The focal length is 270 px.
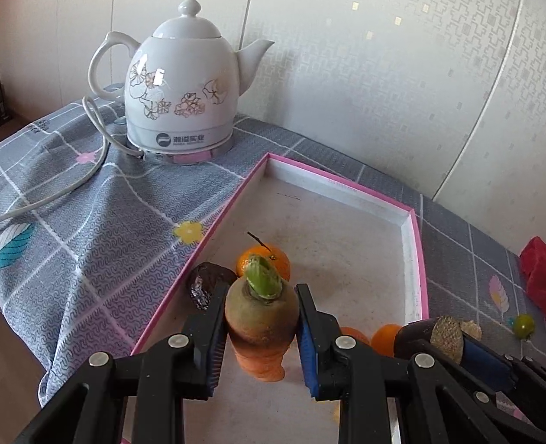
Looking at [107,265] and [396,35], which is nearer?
[107,265]

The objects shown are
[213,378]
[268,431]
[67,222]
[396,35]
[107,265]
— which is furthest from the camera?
[396,35]

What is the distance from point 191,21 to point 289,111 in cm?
22.3

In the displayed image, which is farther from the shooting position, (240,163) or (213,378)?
(240,163)

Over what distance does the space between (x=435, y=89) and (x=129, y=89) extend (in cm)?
39.7

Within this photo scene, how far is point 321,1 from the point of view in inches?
11.05

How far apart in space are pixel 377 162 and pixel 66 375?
0.452m

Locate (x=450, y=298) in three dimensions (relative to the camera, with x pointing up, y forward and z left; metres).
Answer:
(-0.084, 0.238, -0.198)

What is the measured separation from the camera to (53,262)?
0.561ft

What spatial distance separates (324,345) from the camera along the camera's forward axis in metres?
0.079

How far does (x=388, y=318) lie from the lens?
0.679 ft

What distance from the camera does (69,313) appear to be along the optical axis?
12.5 centimetres

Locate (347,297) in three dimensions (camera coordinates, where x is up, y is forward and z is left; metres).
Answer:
(-0.064, 0.216, -0.064)

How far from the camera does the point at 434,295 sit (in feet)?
0.777

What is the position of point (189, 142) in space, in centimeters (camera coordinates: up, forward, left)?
(9.2, 29.0, 9.7)

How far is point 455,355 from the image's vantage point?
0.108 m

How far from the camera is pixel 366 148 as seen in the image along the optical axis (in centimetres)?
39.3

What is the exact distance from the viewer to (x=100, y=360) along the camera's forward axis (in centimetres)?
6.1

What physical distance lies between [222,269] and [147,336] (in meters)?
0.070

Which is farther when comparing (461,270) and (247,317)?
(461,270)

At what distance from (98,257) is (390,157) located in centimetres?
40.1

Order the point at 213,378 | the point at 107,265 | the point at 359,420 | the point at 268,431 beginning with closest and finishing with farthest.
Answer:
the point at 359,420, the point at 213,378, the point at 268,431, the point at 107,265

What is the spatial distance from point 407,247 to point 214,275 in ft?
0.683
